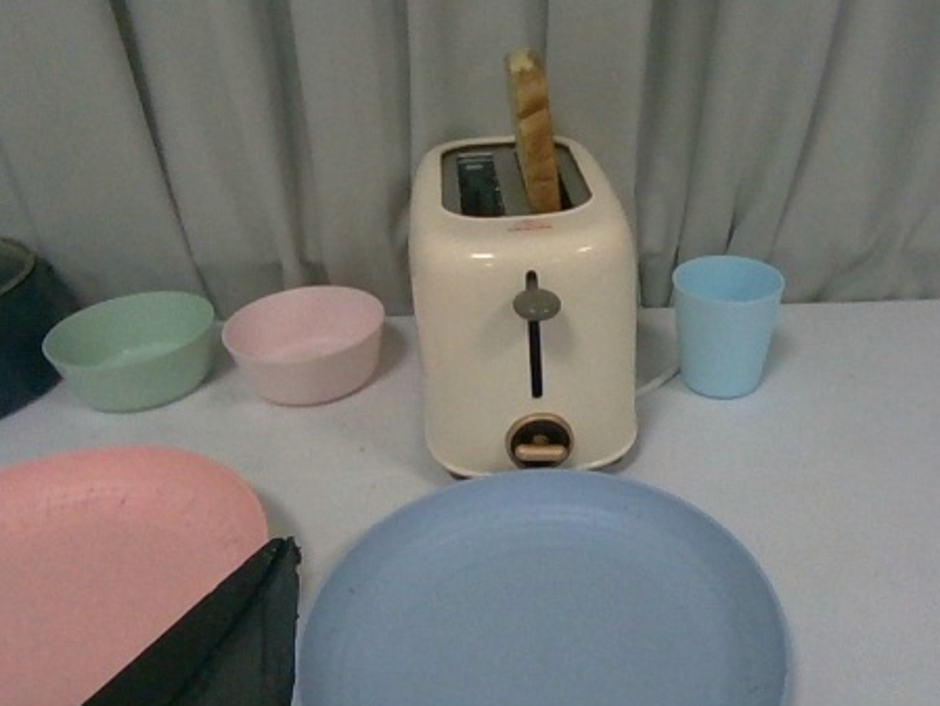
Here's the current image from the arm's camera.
Along the gripper's pointing direction, the cream toaster lies ahead of the fingertips by 0.31 meters.
Relative to my fingers, the cream toaster is on my left.
